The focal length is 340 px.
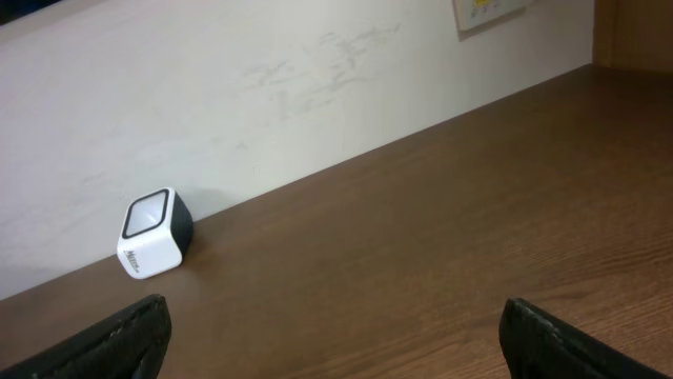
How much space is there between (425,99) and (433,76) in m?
0.04

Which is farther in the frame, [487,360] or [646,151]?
[646,151]

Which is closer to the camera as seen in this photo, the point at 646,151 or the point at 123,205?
the point at 646,151

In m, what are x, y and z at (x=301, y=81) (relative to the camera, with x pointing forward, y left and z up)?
(0.575, 0.054, 0.179)

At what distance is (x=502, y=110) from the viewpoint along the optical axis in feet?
1.98

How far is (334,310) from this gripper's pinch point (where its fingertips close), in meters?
0.26

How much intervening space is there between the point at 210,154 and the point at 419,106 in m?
0.39

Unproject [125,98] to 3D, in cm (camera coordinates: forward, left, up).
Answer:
(54.3, 33.4, 14.4)

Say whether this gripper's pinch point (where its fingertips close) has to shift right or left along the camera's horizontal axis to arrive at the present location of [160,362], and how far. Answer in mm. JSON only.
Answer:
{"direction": "left", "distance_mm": 46}

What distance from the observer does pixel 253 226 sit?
1.796 ft

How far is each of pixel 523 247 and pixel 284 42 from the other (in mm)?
449

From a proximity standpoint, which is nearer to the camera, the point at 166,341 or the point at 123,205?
the point at 166,341

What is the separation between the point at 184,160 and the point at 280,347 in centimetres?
40.4

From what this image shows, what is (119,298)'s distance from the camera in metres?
0.50

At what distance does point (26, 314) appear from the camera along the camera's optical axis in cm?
56.0

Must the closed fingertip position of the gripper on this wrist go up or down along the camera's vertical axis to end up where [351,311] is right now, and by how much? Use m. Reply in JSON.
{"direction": "down", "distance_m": 0.083}

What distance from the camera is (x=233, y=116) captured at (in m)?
0.58

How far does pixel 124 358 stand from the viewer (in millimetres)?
76

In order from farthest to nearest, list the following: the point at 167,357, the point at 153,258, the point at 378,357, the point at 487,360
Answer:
the point at 153,258 → the point at 167,357 → the point at 378,357 → the point at 487,360

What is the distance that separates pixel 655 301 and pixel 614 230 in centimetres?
8.0

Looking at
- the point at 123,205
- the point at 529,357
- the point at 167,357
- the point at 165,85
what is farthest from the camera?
the point at 123,205

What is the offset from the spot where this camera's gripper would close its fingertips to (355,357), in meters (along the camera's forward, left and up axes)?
(0.188, -0.019, -0.106)

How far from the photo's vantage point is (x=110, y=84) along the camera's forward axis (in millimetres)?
533

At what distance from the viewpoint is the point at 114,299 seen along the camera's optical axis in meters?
0.50

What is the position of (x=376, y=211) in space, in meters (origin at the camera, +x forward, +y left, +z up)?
(0.463, -0.059, -0.031)

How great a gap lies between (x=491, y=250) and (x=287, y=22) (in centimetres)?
44.2

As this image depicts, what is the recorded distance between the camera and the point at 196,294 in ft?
1.45
